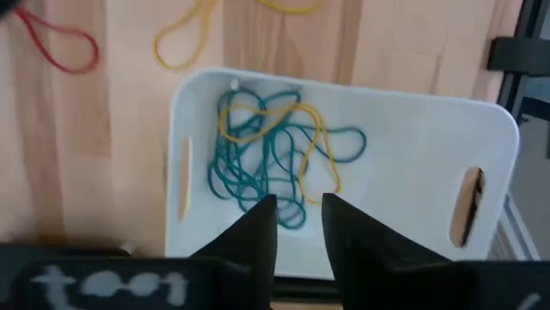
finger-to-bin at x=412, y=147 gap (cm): 16.9
